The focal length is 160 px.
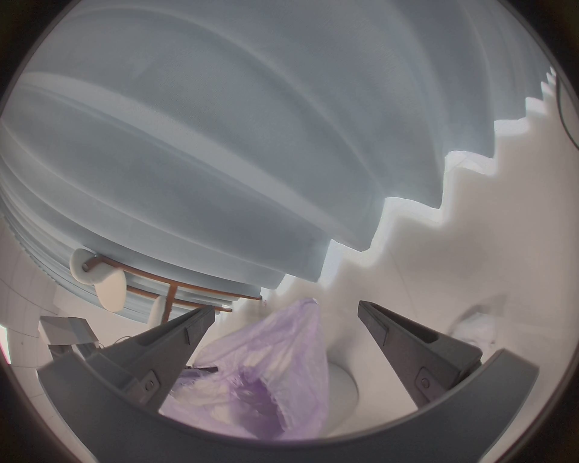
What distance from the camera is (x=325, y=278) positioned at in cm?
48.3

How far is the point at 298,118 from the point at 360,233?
0.253 m

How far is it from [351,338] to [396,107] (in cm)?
47.2

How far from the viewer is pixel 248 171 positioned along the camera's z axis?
184 millimetres

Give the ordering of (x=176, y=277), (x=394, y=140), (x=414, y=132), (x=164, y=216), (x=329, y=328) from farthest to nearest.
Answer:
(x=176, y=277) → (x=329, y=328) → (x=164, y=216) → (x=394, y=140) → (x=414, y=132)

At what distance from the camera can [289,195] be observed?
21.9 cm

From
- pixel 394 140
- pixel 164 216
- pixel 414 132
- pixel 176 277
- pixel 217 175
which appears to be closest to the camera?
pixel 414 132

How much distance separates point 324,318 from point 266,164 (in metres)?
0.445

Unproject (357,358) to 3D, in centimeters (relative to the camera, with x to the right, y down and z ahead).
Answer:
(16.8, 31.4, 30.3)

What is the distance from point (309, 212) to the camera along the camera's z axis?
0.247 meters

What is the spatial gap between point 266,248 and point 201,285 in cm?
38.2

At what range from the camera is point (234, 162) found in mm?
171

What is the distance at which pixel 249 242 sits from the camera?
12.89 inches

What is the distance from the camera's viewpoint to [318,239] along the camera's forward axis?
0.448 meters

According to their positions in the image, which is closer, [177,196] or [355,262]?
[177,196]

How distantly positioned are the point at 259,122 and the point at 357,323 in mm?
468

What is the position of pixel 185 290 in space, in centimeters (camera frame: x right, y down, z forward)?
(-51.4, 28.9, 65.5)

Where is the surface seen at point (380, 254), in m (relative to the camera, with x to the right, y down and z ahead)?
(0.239, 0.060, 0.376)

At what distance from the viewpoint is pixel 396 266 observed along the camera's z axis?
0.332 m

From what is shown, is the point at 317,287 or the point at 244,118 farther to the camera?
the point at 317,287

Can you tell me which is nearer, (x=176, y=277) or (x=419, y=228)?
(x=419, y=228)

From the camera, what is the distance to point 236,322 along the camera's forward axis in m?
0.799

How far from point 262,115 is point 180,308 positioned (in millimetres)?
1057
